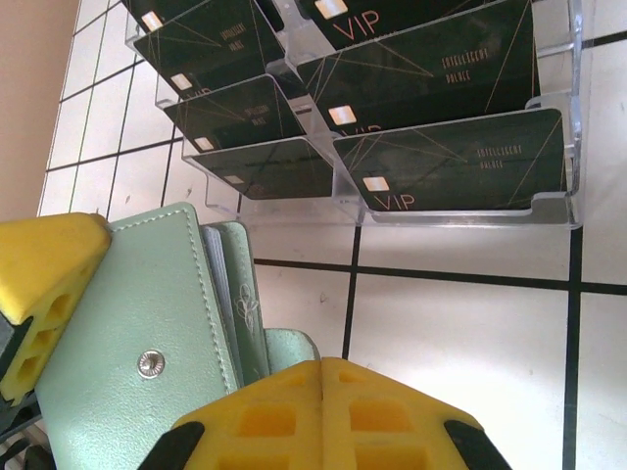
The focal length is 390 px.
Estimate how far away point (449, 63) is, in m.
0.130
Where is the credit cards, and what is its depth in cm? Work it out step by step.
Pixel: (441, 166)
Edge pixels: (356, 186), (563, 153)
Size in pixels = sqrt((563 - 356)**2 + (186 - 153)**2) = 210 px
Actual size ~ 8.4 cm
Depth = focal length * actual size / size in pixels = 390 * 8.4 / 210 = 15.6 cm
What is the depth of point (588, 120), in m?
0.153
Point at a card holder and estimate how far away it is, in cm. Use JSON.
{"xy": [148, 313], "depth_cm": 12.9}
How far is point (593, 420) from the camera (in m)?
0.138
